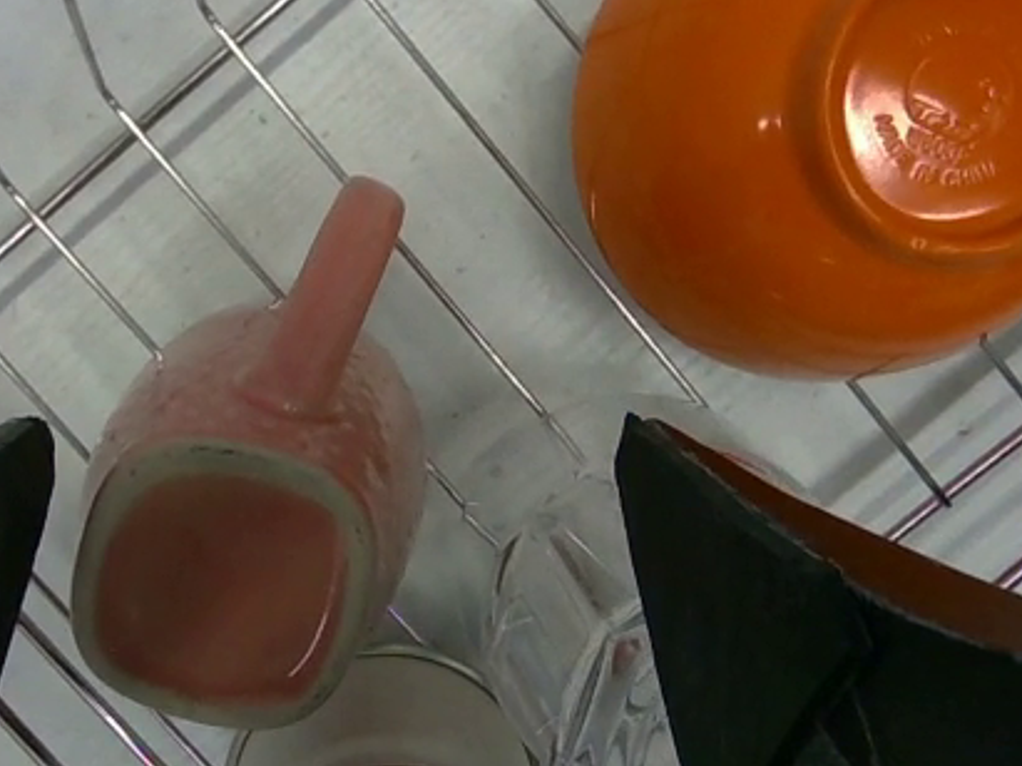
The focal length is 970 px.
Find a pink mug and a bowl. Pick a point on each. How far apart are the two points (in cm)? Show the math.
Pink mug: pixel (254, 481), depth: about 14.1 cm
Bowl: pixel (864, 90), depth: about 16.9 cm
Gap in the image plane: about 12.1 cm
Depth gap = 16.9 - 14.1 = 2.8 cm
Straight-line distance = sqrt(gap in the image plane^2 + depth gap^2) = sqrt(12.1^2 + 2.8^2) = 12.4 cm
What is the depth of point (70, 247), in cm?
25.1
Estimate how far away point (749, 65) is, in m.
0.18
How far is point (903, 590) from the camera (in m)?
0.08
